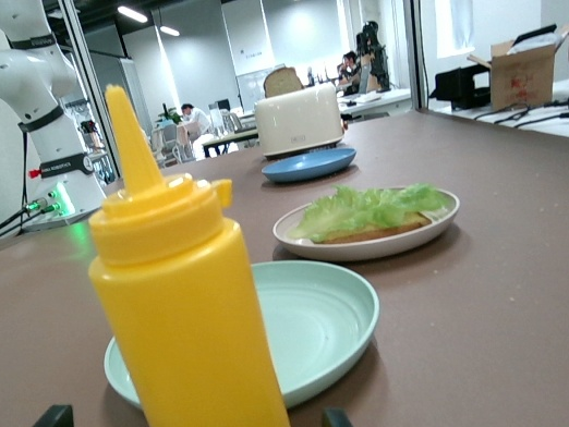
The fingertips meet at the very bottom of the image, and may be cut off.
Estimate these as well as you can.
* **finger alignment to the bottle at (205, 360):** right: 0.4 cm, up: 3.9 cm
